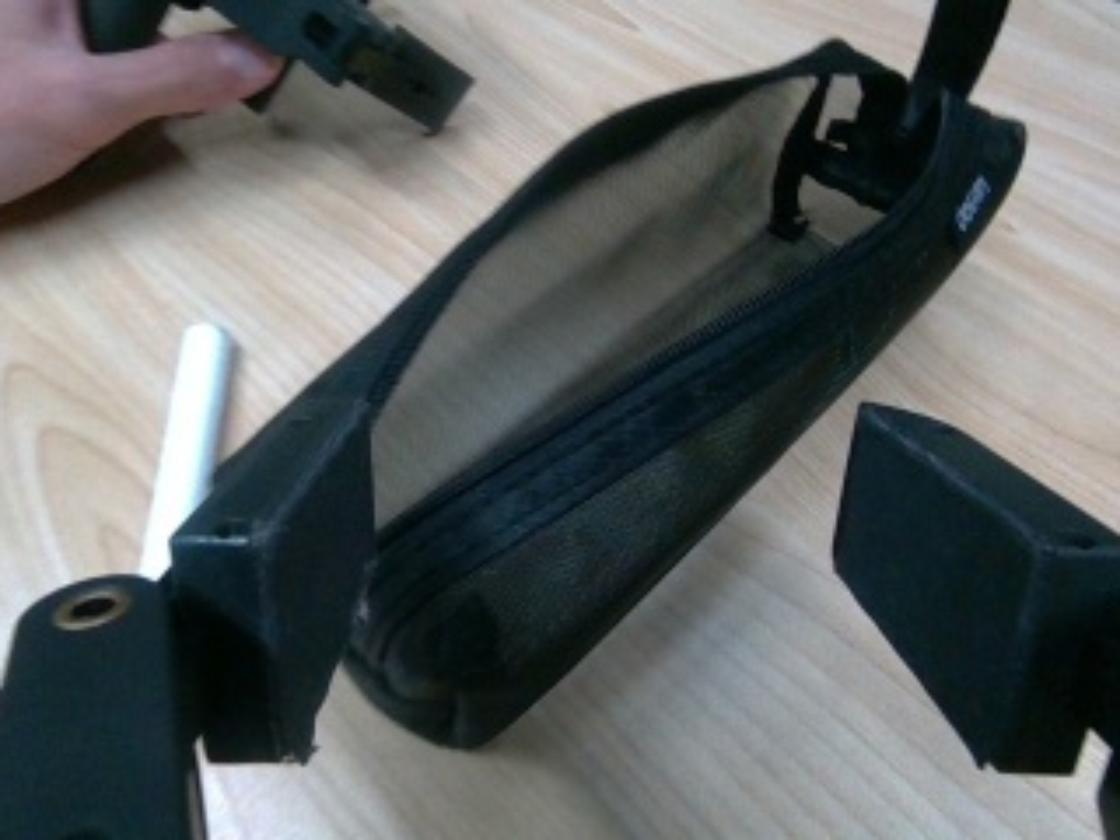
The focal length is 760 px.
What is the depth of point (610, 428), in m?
0.114
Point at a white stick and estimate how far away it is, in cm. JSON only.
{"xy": [201, 393], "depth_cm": 20.3}
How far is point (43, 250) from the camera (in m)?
0.246
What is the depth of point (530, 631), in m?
0.109
